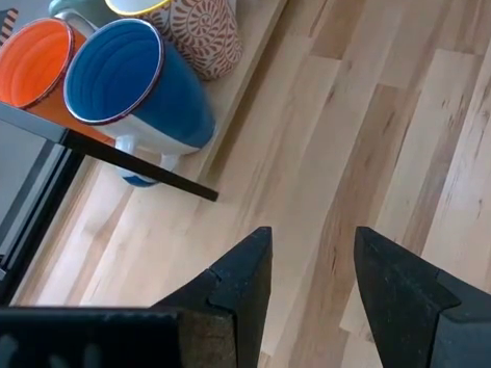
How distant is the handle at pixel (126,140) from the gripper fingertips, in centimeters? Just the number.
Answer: 19.8
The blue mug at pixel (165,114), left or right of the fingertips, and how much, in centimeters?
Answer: 10.1 left
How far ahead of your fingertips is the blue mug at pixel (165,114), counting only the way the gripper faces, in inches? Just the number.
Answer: 6.1
